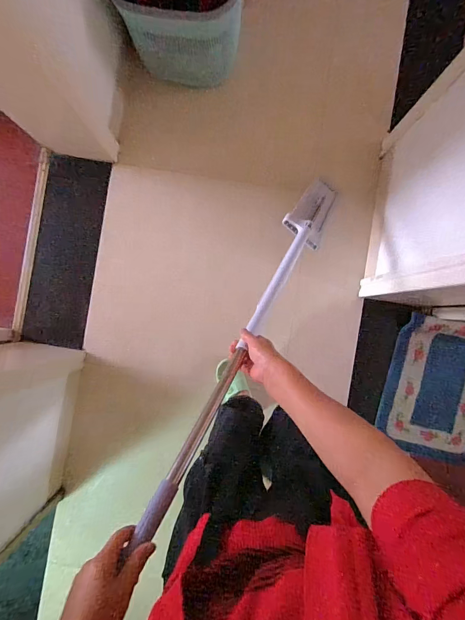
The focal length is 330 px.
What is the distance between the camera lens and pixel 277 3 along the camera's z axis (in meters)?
1.319

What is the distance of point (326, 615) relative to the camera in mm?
221

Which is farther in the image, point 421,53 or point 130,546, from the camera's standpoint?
point 421,53

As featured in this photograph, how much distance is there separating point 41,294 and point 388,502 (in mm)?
1378

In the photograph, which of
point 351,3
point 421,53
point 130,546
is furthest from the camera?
point 421,53

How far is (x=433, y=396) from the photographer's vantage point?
4.008ft

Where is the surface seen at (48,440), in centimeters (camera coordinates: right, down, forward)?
(-62.7, 44.5, 112.7)

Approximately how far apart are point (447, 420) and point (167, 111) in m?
1.609

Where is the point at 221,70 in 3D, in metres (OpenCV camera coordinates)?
(-0.044, -0.955, 1.318)

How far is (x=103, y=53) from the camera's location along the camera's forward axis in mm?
1154

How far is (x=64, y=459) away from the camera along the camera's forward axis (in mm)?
1265

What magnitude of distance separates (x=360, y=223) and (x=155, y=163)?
859 millimetres

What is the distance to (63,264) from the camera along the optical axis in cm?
137.7

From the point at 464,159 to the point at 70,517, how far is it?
166.4 centimetres

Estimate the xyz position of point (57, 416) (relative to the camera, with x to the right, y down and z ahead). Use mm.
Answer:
(-618, 375, 1167)

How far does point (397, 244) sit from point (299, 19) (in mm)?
1037

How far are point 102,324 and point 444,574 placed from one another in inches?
49.30

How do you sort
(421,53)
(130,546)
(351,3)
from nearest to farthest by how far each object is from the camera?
(130,546), (351,3), (421,53)

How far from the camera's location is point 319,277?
4.195ft

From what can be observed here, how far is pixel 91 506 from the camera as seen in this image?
49.89 inches

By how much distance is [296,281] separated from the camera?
50.79 inches

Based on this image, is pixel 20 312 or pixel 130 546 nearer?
pixel 130 546
